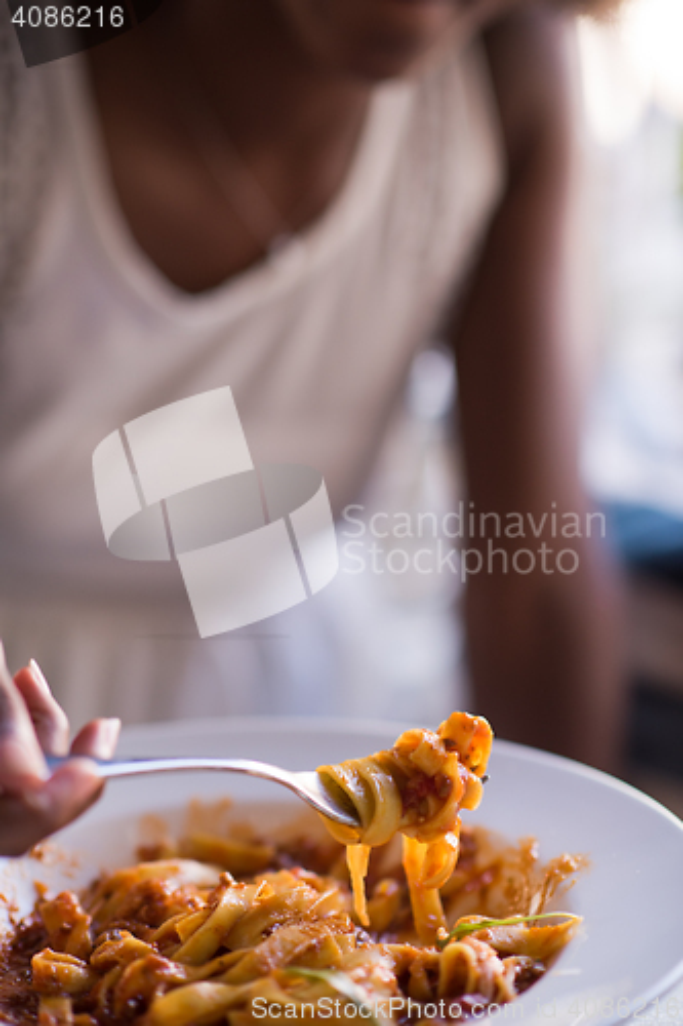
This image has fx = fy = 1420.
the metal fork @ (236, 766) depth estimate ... 21.3 inches
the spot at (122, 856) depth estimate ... 26.0 inches
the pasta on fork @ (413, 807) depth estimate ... 22.2 inches
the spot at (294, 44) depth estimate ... 31.0 inches
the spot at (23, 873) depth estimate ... 24.9 inches
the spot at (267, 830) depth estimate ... 27.0 inches
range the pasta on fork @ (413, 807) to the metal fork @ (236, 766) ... 3.0 inches
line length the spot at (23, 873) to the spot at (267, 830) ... 4.7 inches
